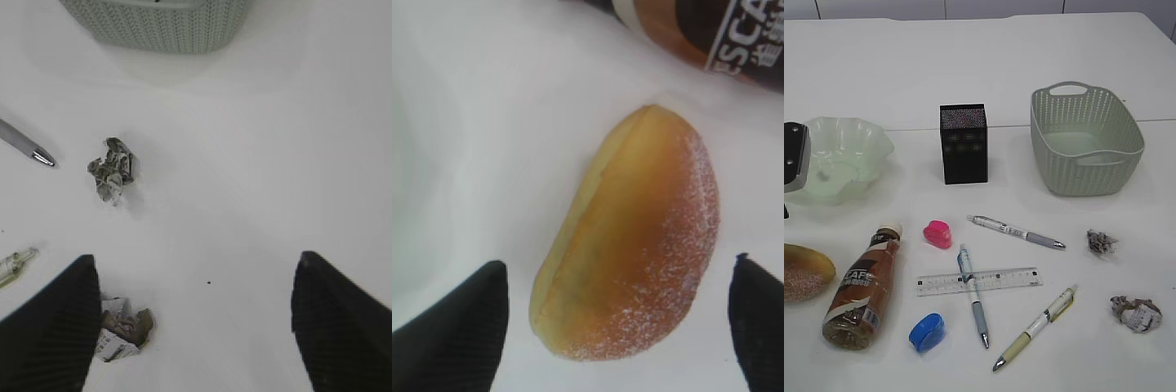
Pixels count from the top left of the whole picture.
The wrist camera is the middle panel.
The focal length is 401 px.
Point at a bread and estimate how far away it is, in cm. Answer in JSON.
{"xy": [630, 246], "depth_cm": 14.0}
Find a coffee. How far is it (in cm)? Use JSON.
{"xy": [757, 41], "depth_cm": 13.0}
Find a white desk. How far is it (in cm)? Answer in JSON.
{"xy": [455, 122], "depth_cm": 20.5}
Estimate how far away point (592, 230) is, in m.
0.14
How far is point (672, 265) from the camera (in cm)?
14.1
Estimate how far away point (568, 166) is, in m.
0.20
